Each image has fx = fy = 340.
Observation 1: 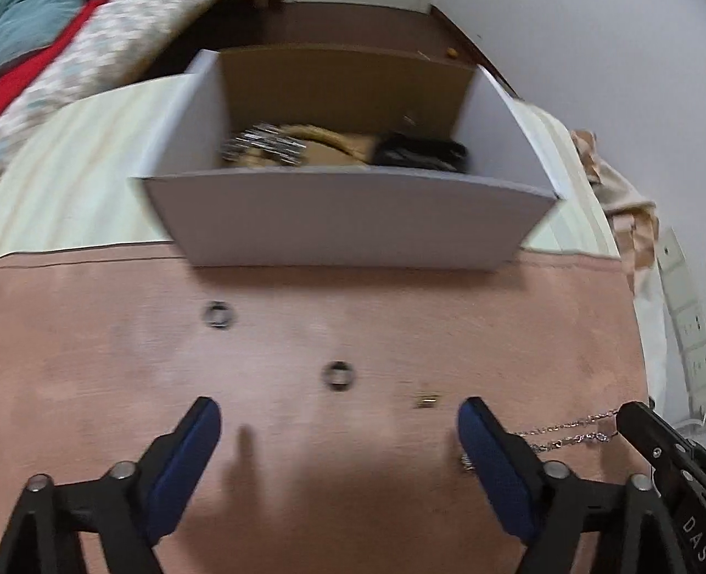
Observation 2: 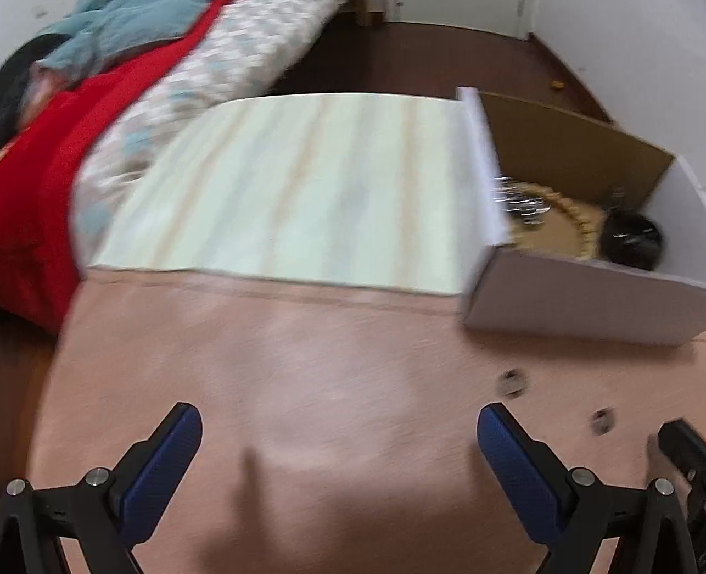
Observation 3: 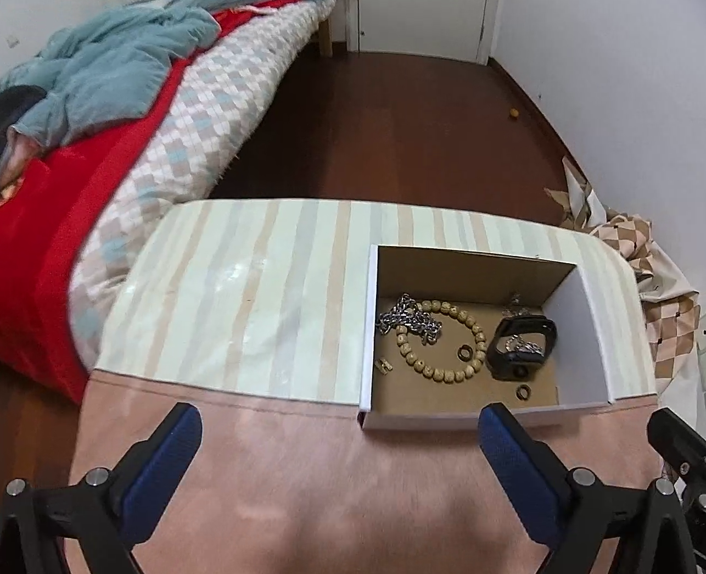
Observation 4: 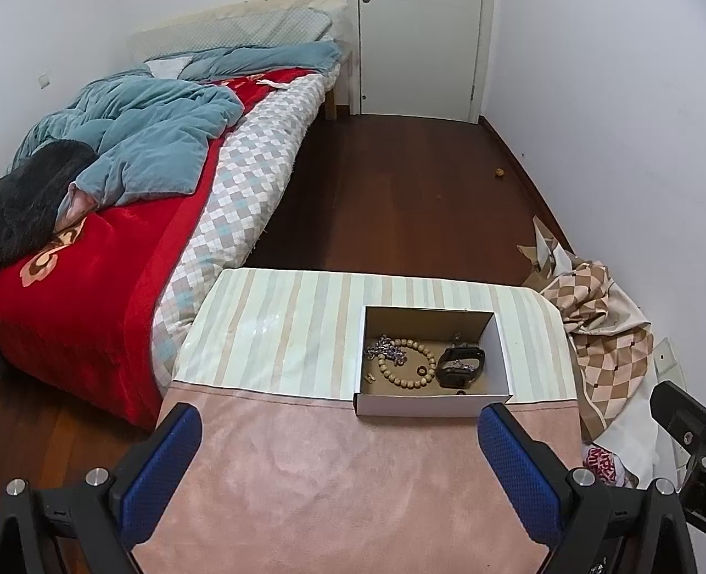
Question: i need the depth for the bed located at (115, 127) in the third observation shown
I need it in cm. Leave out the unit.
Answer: 42.0

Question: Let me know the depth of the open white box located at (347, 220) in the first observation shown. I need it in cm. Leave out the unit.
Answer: 14.2

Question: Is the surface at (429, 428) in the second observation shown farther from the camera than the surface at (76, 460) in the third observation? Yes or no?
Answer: no

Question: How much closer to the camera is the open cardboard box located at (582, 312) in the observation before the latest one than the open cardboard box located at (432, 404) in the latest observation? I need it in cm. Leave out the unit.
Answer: 12.6

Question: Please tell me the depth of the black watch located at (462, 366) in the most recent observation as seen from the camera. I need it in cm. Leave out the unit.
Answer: 43.6

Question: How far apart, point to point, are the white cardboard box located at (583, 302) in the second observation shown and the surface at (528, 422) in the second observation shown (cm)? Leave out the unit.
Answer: 6.3

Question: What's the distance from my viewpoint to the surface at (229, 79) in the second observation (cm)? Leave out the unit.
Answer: 35.1

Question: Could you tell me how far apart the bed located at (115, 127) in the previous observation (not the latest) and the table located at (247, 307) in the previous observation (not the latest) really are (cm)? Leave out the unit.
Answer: 44.4

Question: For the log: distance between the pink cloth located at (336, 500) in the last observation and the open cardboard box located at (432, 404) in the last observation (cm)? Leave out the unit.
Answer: 15.6

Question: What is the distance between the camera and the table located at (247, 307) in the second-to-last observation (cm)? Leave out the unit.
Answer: 29.2

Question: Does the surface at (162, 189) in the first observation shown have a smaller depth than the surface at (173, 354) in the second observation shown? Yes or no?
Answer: yes

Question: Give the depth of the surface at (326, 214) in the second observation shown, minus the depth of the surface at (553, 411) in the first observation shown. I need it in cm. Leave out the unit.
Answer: 5.5

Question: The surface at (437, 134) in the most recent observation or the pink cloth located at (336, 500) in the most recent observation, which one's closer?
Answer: pink cloth located at (336, 500) in the most recent observation

